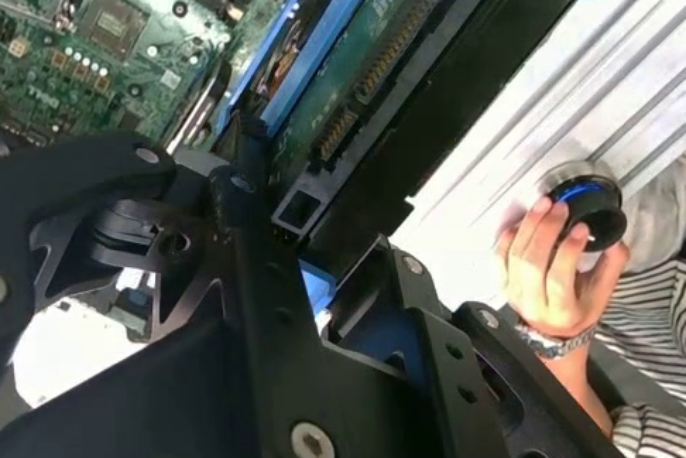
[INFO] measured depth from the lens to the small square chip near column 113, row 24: 0.417 metres
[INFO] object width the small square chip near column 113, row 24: 0.041 metres
